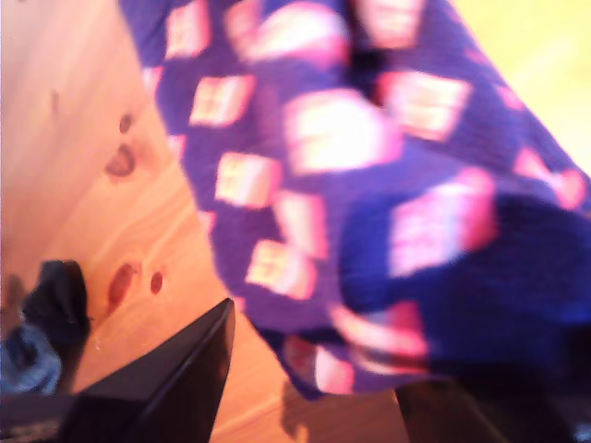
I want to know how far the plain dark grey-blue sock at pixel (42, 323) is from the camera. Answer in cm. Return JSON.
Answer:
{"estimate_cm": 28.3}
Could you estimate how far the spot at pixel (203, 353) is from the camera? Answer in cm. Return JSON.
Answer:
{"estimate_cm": 10.0}
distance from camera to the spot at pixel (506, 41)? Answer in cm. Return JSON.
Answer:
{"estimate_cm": 12.9}
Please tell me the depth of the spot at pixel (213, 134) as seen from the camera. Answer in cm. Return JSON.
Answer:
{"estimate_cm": 12.7}
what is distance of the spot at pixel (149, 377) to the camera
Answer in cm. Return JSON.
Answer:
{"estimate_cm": 8.4}
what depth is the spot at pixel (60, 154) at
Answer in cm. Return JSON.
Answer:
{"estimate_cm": 34.4}
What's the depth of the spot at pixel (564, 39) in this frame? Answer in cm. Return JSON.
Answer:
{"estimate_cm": 11.9}
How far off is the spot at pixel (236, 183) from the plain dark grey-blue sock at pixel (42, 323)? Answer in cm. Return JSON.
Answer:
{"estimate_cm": 23.9}
